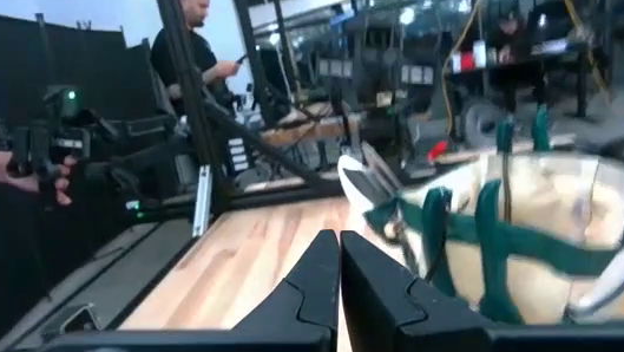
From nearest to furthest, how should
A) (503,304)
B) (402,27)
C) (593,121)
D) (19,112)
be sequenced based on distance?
1. (503,304)
2. (402,27)
3. (19,112)
4. (593,121)

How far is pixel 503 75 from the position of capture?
4205 mm

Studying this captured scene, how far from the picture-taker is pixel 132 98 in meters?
3.359

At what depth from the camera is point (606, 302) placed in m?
0.194

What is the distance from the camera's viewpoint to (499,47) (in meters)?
4.150

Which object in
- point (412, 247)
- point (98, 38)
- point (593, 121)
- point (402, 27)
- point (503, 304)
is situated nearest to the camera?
point (503, 304)

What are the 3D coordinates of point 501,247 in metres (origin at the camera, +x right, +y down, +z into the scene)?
(0.103, 0.039, 0.209)

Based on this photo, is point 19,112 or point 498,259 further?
point 19,112

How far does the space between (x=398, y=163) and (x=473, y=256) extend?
1.786 ft

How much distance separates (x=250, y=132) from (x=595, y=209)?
0.583m

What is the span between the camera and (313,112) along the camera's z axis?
2.017 m

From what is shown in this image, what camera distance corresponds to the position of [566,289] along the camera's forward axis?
0.640 ft

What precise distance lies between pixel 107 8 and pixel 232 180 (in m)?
3.227

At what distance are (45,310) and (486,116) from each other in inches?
142.64

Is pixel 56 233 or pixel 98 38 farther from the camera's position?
pixel 98 38

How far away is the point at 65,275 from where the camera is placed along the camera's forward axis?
261.0 cm

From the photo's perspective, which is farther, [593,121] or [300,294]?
[593,121]

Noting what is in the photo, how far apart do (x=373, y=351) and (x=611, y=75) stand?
220.79 inches

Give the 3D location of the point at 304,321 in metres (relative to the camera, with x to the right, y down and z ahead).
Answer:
(-0.001, 0.023, 0.059)

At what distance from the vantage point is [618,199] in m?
0.273

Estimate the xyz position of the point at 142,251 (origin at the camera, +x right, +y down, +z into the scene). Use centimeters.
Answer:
(-31.3, 13.8, 69.9)

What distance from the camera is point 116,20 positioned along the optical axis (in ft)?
11.043

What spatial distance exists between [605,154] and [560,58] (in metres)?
4.307
